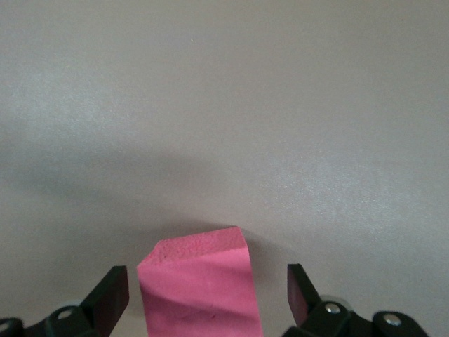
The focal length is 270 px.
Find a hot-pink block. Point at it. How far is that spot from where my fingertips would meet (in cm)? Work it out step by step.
Where the fingertips would meet: pixel (208, 268), depth ≈ 16.4 cm
Hot-pink block: pixel (195, 277), depth ≈ 13.9 cm
Forward = object depth − fingertip depth = 13.9 − 16.4 = -2.5 cm
Right of the fingertips ≈ -0.5 cm
Down from the fingertips ≈ -0.4 cm
Total distance = √(forward² + right² + down²) = √((-2.5)² + (-0.5)² + (-0.4)²) = 2.6 cm
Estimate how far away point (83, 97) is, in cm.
20.0
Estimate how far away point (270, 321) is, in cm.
19.8
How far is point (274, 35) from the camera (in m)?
0.20
